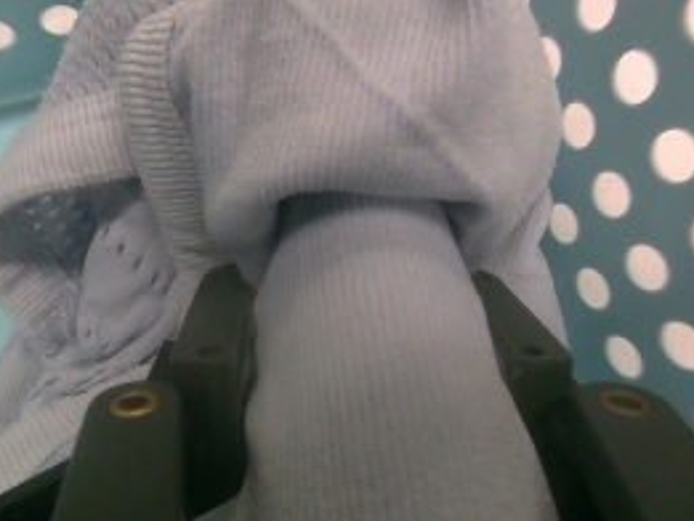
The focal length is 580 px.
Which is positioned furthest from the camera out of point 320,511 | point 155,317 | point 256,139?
point 155,317

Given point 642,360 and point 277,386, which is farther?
point 642,360

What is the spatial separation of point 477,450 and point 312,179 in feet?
0.141

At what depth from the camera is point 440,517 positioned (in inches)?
2.44

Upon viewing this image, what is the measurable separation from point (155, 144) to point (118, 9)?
0.024 meters

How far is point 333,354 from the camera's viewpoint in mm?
76

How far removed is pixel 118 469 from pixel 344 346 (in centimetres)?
3.2

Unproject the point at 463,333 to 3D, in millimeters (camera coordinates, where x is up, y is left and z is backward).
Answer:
(-10, -16, -82)

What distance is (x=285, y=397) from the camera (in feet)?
0.250

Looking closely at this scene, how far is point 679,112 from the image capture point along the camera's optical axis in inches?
3.84

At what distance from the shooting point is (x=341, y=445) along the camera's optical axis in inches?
2.69

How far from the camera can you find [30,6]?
11.4 cm

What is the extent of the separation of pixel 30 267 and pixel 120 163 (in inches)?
1.20

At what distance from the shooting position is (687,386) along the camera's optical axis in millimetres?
110

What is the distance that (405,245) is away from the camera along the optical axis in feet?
0.287

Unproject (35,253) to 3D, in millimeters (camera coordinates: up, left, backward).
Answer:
(1, 62, -110)

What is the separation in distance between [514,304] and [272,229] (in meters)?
0.042

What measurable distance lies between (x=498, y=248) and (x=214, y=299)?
2.17 inches

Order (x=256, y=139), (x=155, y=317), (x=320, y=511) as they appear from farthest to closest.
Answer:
1. (x=155, y=317)
2. (x=256, y=139)
3. (x=320, y=511)

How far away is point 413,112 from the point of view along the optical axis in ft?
0.273

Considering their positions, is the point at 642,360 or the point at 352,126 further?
the point at 642,360

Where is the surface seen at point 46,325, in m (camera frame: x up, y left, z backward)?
(-0.013, 0.060, -0.110)

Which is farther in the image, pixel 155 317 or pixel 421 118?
pixel 155 317
